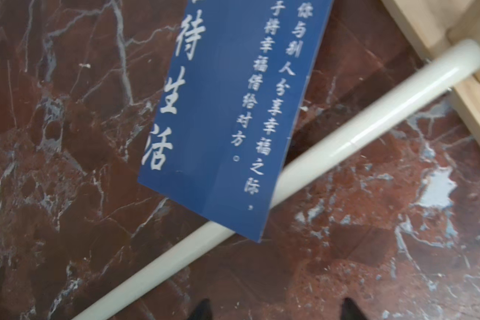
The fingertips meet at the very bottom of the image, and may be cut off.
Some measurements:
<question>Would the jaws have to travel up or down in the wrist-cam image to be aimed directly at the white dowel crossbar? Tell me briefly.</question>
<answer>Up, as the camera sees it.</answer>
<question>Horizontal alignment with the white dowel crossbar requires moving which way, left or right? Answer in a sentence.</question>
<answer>That's right.</answer>
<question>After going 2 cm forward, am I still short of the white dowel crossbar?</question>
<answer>Yes</answer>
